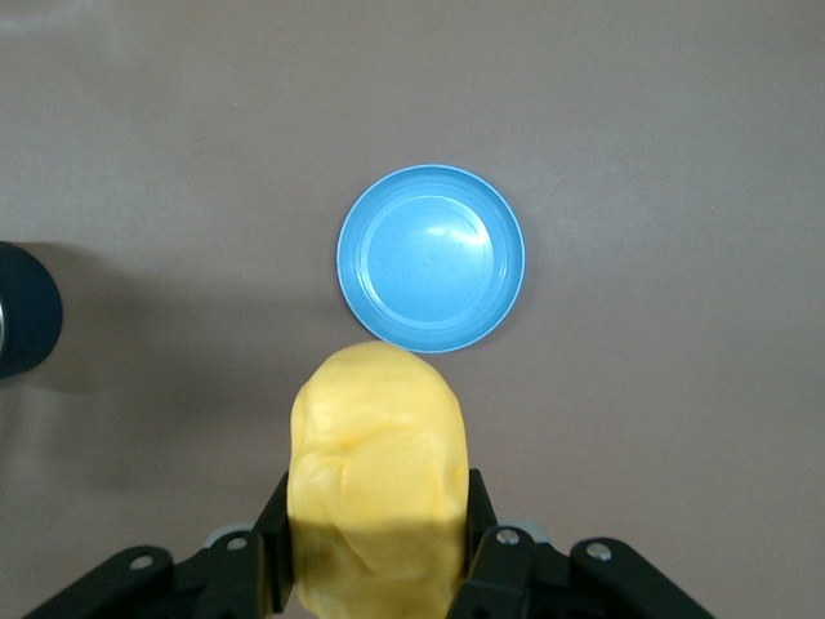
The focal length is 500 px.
**Question:** For a 0.3 meters opening, is the plate narrow enough?
(1) Yes (2) No
**Answer:** (1) Yes

**Question:** the depth at the potato?
(1) 0.121 meters (2) 0.069 meters
**Answer:** (1) 0.121 meters

**Question:** Please tell me the depth of the plate as seen from the camera.
(1) 0.251 meters (2) 0.544 meters (3) 0.370 meters
**Answer:** (2) 0.544 meters

**Question:** how far the potato located at (375, 479) from the plate located at (432, 258)
(1) 0.912 meters (2) 0.208 meters (3) 0.435 meters
**Answer:** (3) 0.435 meters

